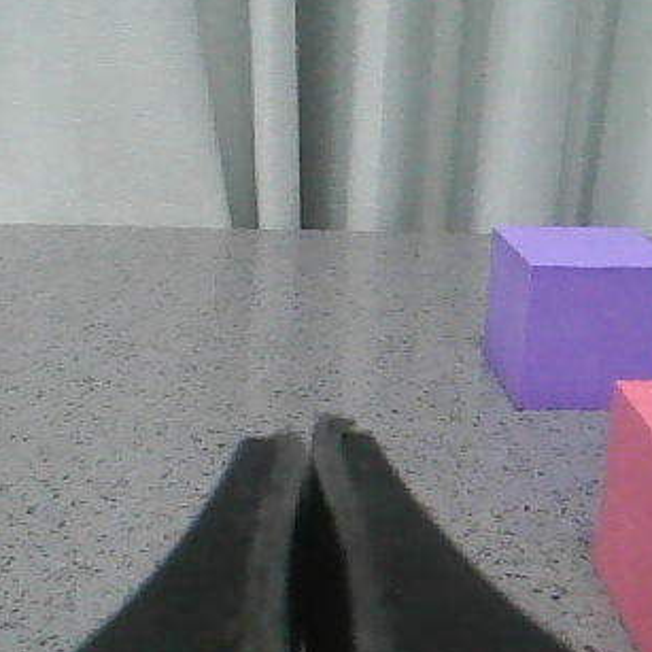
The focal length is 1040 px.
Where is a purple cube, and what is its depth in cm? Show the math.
Position in the image: (587, 298)
Endpoints: (585, 228), (585, 408)
Size in the image = 408 - 228 = 180 px
Actual size ≈ 7.6 cm
Distance from the camera = focal length · actual size / size in the image = 1040 · 7.6 / 180 = 43.9 cm
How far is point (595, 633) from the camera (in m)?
0.28
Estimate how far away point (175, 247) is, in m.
0.62
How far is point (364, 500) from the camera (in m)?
0.10
